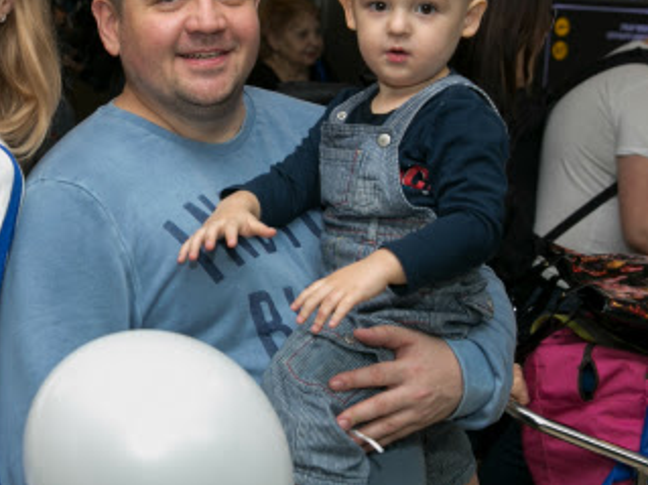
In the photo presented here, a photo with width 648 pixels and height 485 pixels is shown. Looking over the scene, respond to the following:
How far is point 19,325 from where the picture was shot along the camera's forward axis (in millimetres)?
1676

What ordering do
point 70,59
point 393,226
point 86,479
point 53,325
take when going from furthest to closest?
point 70,59, point 393,226, point 53,325, point 86,479

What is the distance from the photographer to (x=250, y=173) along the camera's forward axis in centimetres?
204

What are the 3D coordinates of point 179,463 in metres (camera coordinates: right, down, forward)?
(-0.15, 0.24, 1.35)

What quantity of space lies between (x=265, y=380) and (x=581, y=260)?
3.80 feet

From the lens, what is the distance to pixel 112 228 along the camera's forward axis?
177 centimetres

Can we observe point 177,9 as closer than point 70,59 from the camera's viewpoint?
Yes

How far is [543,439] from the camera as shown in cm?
270

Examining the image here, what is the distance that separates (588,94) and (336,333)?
1934 millimetres

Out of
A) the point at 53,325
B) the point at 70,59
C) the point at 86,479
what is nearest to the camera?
the point at 86,479

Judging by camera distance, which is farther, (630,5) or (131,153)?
(630,5)

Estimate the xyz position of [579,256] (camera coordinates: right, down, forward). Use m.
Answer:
(0.56, 0.03, 2.87)

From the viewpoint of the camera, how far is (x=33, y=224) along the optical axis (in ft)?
5.67

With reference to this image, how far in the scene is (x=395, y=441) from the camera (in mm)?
1973

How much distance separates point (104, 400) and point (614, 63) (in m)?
2.60

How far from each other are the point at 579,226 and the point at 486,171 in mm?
1901

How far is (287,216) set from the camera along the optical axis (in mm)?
1977

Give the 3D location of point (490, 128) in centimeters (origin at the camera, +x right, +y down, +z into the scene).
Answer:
(25, -17, 192)

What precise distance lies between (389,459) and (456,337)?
22 centimetres

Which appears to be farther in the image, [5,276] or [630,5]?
[630,5]

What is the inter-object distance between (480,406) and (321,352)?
0.98ft

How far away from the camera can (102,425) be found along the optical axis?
136cm

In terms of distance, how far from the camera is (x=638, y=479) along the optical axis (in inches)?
101
